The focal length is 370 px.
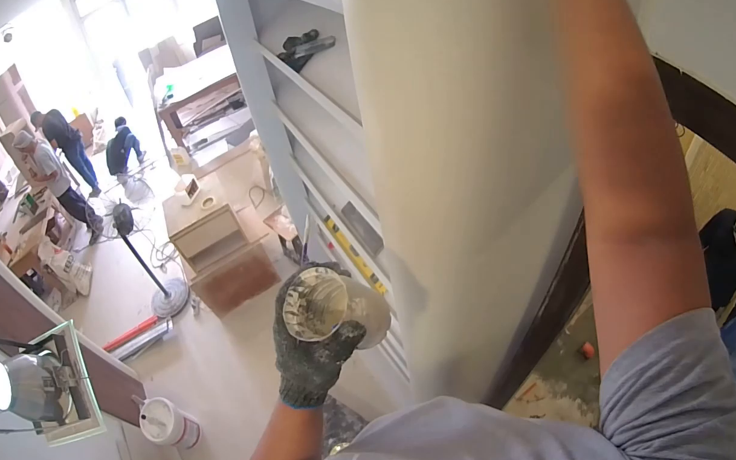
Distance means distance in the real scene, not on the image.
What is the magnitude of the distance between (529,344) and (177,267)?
8.397 feet

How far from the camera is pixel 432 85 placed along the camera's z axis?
33.0 cm

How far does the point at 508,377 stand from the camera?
1.28 meters

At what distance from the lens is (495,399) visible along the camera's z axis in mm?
1489

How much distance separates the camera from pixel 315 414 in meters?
0.40

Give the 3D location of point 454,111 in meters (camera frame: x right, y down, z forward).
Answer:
(0.085, -0.118, 0.349)

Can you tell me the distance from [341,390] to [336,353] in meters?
1.89

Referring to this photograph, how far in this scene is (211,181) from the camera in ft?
7.03

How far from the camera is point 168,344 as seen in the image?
2344 mm

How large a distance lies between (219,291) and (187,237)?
47.7 cm

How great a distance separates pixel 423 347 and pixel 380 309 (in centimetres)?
39.6

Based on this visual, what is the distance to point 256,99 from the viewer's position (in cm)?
121.1

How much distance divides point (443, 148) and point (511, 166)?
0.09m

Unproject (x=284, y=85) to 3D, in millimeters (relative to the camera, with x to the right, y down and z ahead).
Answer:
(-313, -520, 1256)

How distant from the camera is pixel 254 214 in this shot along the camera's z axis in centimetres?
249.1

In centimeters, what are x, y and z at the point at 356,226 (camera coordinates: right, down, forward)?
(-3.6, -0.9, 114.4)

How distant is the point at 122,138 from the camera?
329.9cm
